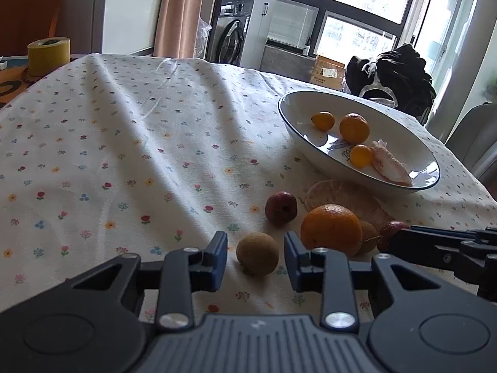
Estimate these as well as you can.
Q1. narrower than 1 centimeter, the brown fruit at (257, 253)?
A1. no

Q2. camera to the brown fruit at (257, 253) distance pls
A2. 6.6 inches

